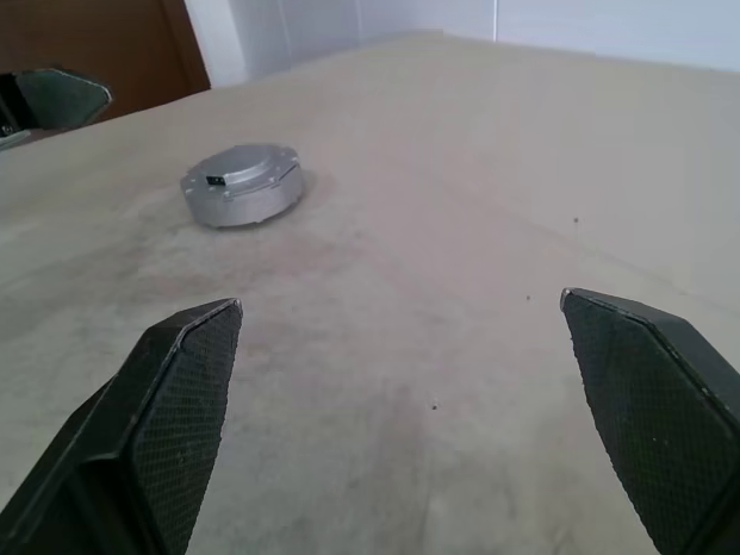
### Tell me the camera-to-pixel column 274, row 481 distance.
18.7cm

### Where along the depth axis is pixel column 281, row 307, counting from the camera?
27.7cm

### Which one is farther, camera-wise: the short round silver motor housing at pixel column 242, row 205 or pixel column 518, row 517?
the short round silver motor housing at pixel column 242, row 205

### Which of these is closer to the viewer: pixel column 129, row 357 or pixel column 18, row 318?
pixel column 129, row 357

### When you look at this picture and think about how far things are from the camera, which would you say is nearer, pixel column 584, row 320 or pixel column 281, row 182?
pixel column 584, row 320

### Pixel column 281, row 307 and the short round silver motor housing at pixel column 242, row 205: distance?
10.7cm

